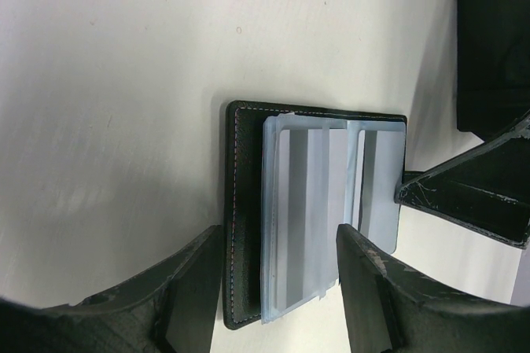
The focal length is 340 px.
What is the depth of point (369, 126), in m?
0.21
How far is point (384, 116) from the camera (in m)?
0.22
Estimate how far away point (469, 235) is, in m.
0.39
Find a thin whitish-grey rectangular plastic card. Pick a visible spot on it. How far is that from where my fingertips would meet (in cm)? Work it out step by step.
Where the fingertips would meet: at (280, 232), depth ~ 14.9 cm
Thin whitish-grey rectangular plastic card: at (333, 159), depth ~ 18.4 cm
Ahead = object depth - fingertip depth = 18.4 - 14.9 = 3.5 cm
Right of the fingertips ~ 2.9 cm
Down from the fingertips ~ -3.5 cm
Distance = sqrt(ahead**2 + right**2 + down**2) = sqrt(3.5**2 + 2.9**2 + (-3.5)**2) = 5.7 cm
